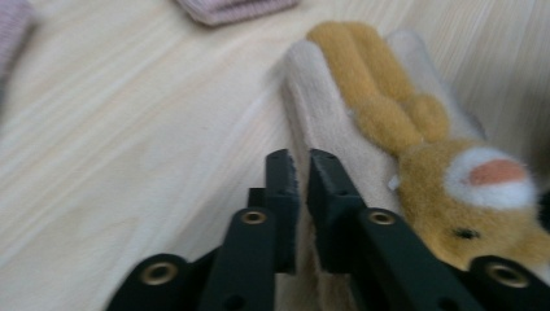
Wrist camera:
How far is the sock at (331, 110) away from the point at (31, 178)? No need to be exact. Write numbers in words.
thirteen centimetres

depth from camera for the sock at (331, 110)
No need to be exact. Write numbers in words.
twelve centimetres

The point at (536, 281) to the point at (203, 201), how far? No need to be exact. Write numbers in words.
eleven centimetres

